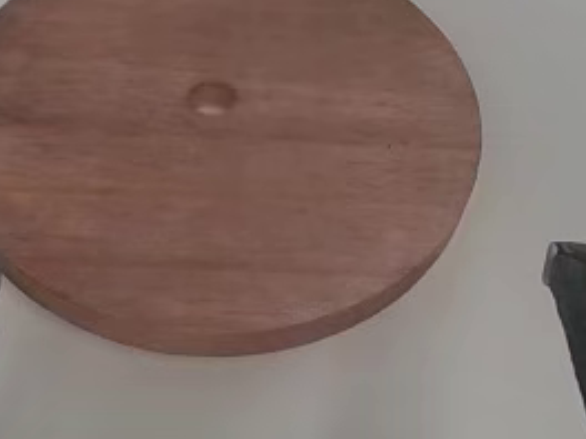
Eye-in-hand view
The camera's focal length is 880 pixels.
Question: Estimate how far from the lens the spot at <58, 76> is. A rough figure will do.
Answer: 23 centimeters.

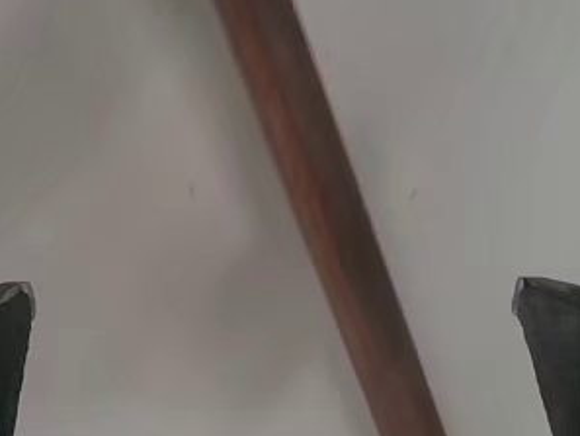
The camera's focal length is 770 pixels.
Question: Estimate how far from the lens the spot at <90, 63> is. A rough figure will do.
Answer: 14 centimeters.

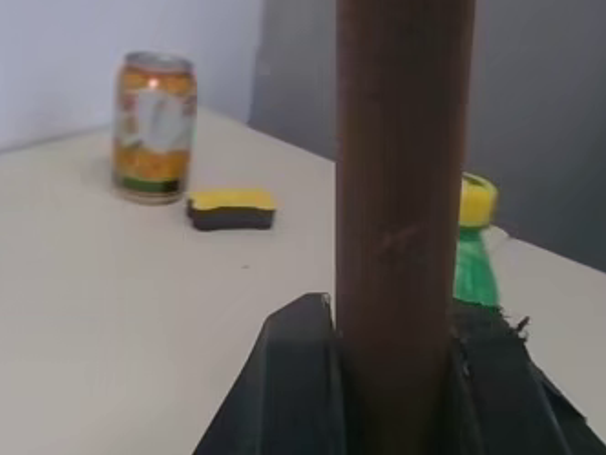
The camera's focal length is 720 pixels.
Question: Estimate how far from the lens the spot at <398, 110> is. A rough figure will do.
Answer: 7 centimeters.

